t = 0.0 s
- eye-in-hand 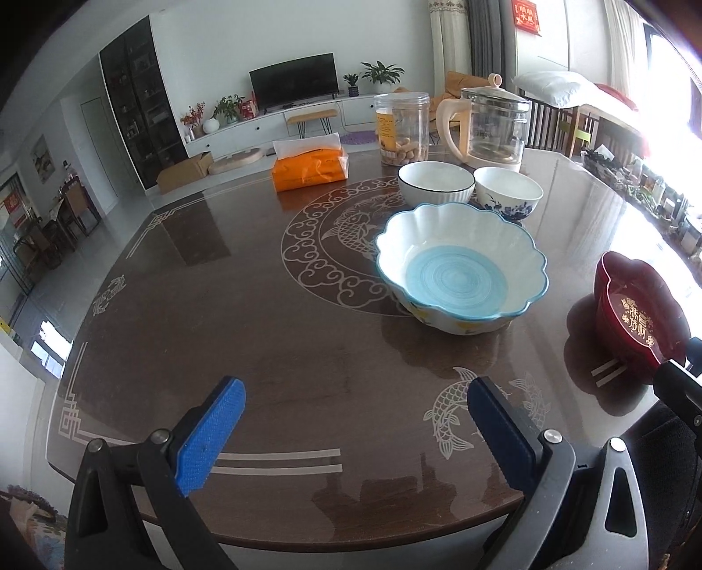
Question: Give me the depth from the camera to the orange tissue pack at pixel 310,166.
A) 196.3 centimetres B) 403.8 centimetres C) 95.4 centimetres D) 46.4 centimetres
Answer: D)

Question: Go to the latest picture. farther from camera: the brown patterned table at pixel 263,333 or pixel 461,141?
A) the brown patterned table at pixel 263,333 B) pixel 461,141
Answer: B)

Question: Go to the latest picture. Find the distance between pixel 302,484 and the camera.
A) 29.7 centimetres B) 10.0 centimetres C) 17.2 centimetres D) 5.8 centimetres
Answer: C)

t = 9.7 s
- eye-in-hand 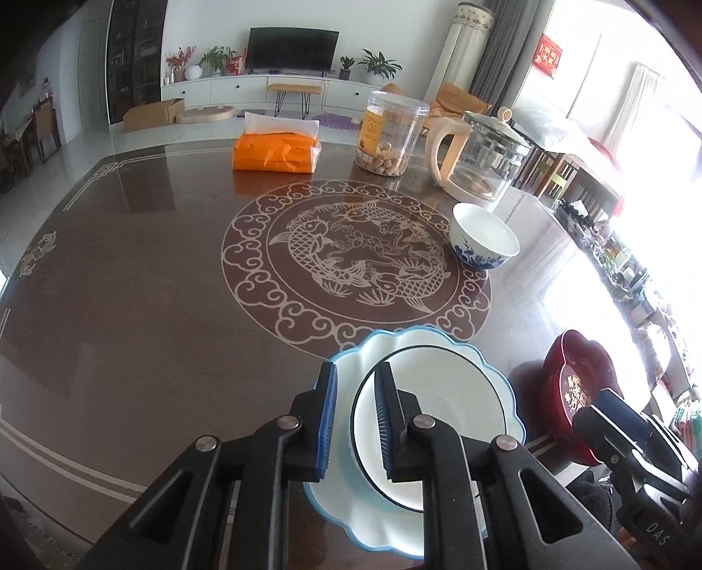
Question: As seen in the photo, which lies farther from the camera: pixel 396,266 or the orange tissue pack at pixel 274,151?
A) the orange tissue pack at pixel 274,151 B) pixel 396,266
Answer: A)

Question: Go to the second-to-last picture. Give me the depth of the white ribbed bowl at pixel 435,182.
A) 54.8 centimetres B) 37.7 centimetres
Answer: B)

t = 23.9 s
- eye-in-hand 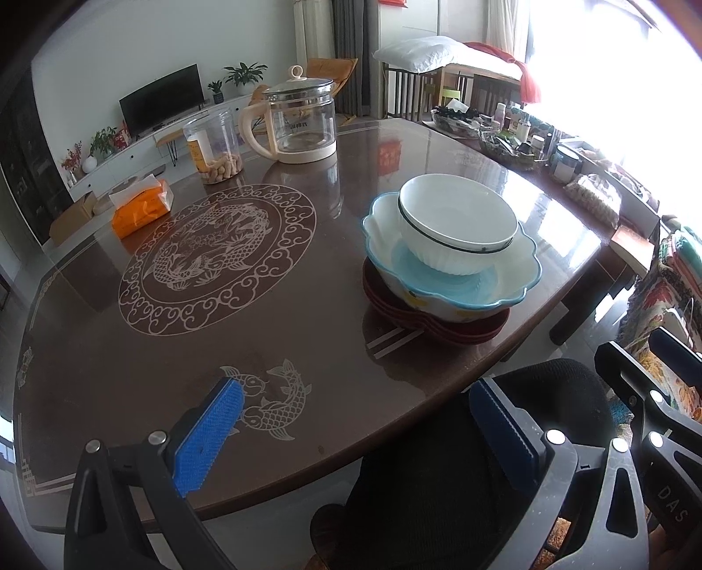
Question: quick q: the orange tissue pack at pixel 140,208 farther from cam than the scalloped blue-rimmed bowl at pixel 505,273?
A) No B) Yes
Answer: B)

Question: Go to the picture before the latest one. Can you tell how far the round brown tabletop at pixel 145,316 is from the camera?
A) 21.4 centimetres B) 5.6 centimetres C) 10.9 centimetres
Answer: A)

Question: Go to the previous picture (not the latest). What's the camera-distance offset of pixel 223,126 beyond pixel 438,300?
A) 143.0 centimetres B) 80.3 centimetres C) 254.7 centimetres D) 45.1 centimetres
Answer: A)

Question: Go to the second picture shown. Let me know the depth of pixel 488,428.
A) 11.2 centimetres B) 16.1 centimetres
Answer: B)

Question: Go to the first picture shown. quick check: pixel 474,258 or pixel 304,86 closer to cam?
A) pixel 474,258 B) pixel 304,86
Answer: A)

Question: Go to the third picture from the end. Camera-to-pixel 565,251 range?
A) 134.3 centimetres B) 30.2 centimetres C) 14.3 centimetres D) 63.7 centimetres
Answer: B)

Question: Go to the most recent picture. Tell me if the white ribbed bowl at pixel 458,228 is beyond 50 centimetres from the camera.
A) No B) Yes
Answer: A)

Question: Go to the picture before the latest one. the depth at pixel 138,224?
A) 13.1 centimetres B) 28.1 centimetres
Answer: B)

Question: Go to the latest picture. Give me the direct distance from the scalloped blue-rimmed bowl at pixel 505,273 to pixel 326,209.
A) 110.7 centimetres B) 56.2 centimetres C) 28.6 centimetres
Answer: C)

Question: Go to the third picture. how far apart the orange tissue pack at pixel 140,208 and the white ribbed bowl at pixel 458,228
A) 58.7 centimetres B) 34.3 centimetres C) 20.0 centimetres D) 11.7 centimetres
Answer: A)

